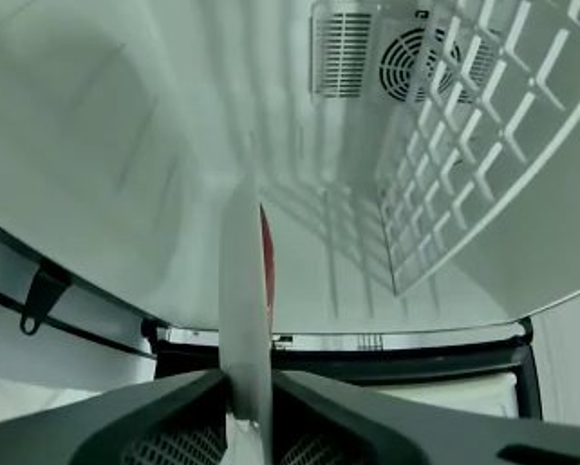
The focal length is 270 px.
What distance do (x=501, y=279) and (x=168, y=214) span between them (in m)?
0.399

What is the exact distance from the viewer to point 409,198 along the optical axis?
0.915 ft

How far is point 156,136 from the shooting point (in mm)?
225

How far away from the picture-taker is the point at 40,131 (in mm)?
105

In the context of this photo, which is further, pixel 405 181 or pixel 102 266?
pixel 405 181

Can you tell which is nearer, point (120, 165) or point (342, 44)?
point (120, 165)

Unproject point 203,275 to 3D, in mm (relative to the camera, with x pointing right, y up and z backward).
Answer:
(-103, -52, -314)

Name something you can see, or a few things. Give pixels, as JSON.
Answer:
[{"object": "plate", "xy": [244, 313]}, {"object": "red food", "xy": [268, 261]}]

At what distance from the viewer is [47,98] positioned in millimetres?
107

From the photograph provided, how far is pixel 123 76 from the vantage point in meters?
0.169

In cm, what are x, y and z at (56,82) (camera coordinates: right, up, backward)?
(-12.9, 8.8, -11.1)

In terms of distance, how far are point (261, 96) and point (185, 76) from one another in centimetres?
7.8

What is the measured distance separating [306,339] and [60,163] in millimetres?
270

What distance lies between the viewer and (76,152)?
134mm

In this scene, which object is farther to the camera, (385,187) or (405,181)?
(385,187)

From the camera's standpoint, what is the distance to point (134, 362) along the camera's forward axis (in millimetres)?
279

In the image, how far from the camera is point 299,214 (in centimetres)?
35.4

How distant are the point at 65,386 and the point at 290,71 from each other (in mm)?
356
